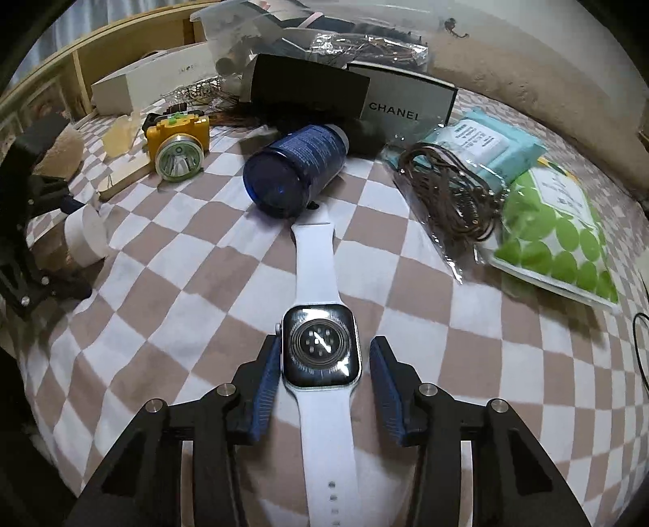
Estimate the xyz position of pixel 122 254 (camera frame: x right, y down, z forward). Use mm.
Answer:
(-159, -17, 147)

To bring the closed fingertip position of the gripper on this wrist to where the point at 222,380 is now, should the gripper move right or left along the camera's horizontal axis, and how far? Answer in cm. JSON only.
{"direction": "left", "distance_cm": 5.3}

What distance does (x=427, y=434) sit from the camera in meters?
0.06

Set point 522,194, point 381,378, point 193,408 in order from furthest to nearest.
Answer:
point 522,194, point 381,378, point 193,408

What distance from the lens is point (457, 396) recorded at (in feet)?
0.36

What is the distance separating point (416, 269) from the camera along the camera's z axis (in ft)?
0.50

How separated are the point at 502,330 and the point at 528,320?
2.9cm

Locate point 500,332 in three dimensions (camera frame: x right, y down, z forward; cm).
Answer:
(11.2, 3.6, 12.7)

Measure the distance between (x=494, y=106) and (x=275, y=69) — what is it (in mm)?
706

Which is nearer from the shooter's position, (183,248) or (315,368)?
(315,368)

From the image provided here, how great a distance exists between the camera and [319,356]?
11.2cm

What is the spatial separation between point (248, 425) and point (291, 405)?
0.134ft

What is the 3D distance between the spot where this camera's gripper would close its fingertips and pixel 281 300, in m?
0.04

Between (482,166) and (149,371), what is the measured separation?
261 millimetres

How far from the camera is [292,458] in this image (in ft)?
0.29

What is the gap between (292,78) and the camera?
0.14 meters

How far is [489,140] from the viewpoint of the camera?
153 millimetres

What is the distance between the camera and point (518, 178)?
0.474 feet

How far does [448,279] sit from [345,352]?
87 mm

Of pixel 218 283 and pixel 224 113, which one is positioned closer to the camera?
pixel 218 283

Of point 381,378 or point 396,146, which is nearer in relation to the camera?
point 381,378

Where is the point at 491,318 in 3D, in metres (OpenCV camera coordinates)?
(0.107, 0.027, 0.133)

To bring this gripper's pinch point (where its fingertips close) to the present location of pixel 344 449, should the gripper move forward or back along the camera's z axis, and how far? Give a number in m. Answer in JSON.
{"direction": "back", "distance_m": 0.040}

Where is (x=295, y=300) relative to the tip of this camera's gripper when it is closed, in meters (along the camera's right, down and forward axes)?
(-0.018, -0.023, 0.009)

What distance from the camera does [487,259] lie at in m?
0.15

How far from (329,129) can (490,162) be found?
129 millimetres

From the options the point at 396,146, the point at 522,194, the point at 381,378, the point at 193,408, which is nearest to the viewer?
the point at 193,408
